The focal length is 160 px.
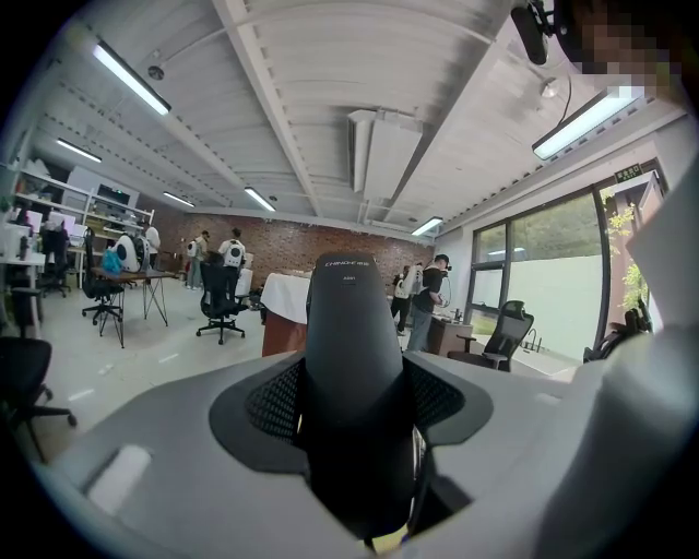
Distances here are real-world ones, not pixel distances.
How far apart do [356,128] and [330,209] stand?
8.638 feet

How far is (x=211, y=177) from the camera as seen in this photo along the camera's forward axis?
263.0 centimetres

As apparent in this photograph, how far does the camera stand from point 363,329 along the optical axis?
0.10 m

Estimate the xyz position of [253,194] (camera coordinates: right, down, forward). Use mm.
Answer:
(-1958, -1597, 2805)

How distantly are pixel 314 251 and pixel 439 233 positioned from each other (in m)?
3.33

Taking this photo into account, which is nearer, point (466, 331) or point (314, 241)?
point (466, 331)

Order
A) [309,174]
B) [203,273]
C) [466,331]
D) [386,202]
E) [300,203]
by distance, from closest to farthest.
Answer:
[203,273]
[466,331]
[309,174]
[386,202]
[300,203]

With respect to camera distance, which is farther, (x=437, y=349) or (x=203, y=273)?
(x=437, y=349)

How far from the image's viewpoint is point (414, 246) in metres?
4.37

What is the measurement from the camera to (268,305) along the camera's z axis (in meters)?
0.78

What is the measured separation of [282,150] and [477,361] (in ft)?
11.80

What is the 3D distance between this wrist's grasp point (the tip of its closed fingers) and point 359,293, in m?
0.04

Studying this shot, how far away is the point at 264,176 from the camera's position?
277.1 centimetres

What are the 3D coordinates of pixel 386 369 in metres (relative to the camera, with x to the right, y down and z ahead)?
(0.020, 0.058, 0.092)

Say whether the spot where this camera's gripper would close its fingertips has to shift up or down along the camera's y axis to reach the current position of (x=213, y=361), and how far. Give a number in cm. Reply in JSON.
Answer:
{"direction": "down", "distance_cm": 83.1}

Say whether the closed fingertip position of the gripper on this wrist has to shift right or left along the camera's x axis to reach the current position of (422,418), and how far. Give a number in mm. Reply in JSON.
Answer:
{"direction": "right", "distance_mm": 31}

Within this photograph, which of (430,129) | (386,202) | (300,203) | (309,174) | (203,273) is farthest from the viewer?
(300,203)

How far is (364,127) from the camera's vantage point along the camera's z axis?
126.8cm

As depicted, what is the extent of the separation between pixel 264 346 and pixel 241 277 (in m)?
3.51

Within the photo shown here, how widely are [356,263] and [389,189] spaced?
8.447ft

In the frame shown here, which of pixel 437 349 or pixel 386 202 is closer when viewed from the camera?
pixel 437 349

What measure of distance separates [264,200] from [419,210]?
11.065 ft

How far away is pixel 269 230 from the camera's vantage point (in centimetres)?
416.6

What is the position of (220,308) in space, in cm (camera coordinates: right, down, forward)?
(-160.7, 40.4, 167.0)

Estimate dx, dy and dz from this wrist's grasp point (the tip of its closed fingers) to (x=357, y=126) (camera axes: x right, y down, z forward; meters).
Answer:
(0.038, -1.462, 1.135)

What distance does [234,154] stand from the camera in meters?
2.05

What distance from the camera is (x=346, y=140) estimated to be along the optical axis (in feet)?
5.86
